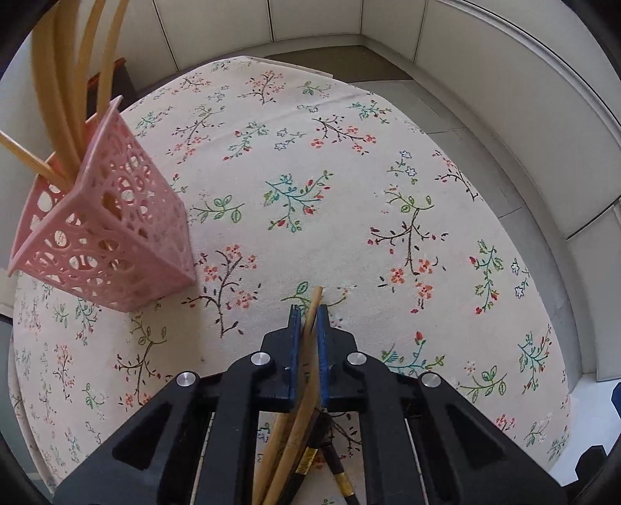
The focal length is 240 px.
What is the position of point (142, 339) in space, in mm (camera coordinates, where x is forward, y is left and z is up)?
(125, 113, -57)

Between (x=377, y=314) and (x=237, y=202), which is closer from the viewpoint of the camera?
(x=377, y=314)

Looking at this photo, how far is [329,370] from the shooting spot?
7.8 cm

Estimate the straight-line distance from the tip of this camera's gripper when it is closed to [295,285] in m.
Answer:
0.020

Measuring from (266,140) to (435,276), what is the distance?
16.5 centimetres

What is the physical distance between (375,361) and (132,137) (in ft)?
0.521

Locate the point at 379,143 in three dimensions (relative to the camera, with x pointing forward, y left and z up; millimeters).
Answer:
(177, -57, 92)

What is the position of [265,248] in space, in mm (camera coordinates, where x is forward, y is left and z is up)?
(145, 28, 4)

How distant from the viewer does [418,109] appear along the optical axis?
0.591 m

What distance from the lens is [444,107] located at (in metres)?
0.609

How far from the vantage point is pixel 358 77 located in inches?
26.24

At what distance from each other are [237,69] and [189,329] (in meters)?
0.291

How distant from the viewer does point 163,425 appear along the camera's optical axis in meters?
0.048

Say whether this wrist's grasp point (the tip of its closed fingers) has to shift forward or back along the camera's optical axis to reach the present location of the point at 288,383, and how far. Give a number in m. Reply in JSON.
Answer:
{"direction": "back", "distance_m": 0.058}

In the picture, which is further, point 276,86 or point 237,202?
point 276,86

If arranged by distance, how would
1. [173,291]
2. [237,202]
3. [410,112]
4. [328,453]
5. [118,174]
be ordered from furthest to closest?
[410,112] > [237,202] > [173,291] > [328,453] > [118,174]

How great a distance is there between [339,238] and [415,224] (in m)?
0.053

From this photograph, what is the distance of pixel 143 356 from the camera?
0.121m

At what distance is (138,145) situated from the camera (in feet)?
0.327

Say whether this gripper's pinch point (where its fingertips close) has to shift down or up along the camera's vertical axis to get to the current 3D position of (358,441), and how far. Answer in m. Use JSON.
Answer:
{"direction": "down", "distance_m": 0.069}

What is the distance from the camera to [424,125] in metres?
0.561

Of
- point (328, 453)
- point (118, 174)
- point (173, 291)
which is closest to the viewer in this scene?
point (118, 174)

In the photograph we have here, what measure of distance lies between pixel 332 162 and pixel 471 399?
191 millimetres

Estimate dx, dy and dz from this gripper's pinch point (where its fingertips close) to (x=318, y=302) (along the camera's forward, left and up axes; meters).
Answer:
(0.001, -0.004, 0.009)

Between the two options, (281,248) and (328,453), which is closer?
(328,453)

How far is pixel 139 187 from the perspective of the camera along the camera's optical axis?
0.309ft

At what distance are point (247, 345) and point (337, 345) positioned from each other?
5.8 centimetres
